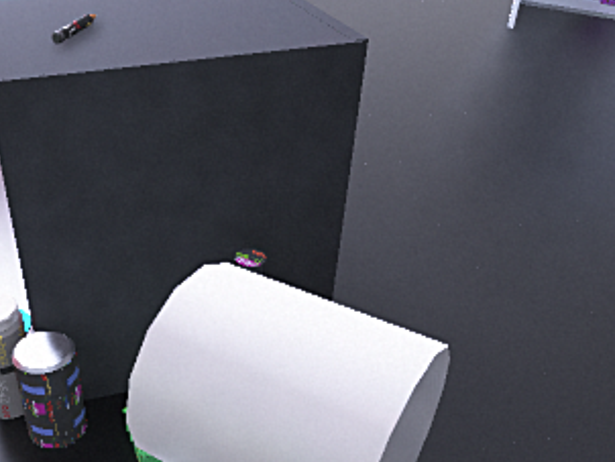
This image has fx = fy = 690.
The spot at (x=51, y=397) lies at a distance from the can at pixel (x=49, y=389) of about 12 millimeters.
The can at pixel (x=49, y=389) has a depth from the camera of 662 millimeters.
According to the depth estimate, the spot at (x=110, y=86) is 610 millimeters from the camera.
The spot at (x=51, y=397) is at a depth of 669 millimeters.
